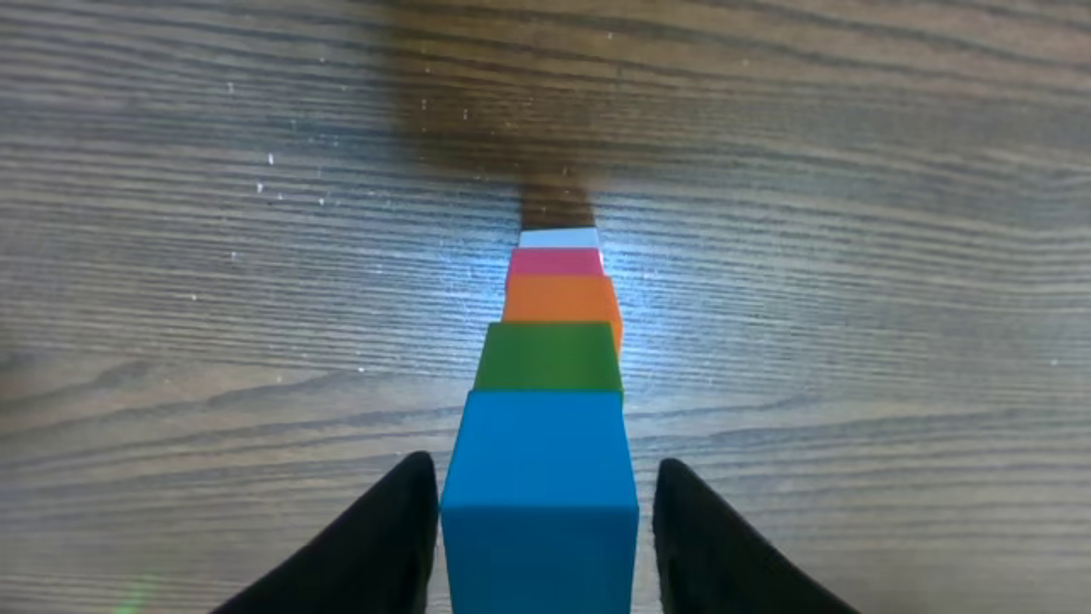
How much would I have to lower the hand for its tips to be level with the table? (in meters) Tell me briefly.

To bring its tips level with the table, the hand must descend 0.104 m.

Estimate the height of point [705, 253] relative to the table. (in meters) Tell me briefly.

Point [705, 253] is 0.000 m above the table.

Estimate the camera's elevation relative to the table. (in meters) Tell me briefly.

The camera is 0.182 m above the table.

